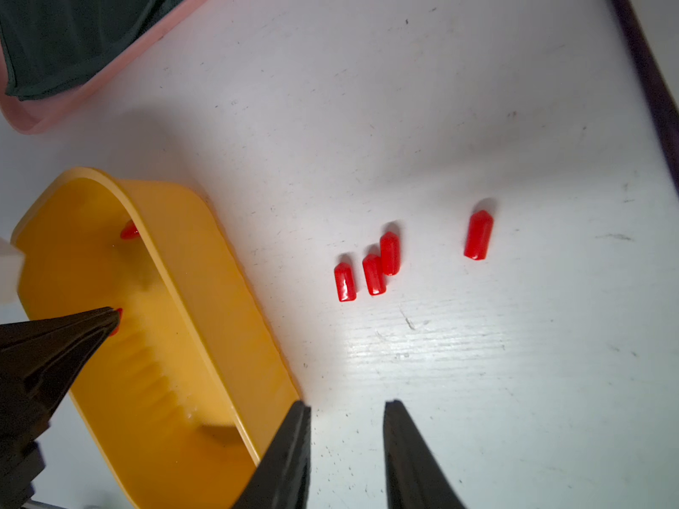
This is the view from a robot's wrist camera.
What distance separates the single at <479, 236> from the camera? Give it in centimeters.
About 15.1cm from the camera.

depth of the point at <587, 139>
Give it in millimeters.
Its depth is about 133mm.

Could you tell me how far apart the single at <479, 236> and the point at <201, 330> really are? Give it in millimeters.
roughly 161mm

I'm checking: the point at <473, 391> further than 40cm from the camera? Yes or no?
No.

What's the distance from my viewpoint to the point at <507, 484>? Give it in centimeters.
18.6cm from the camera.

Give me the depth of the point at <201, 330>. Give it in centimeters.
16.2cm from the camera.

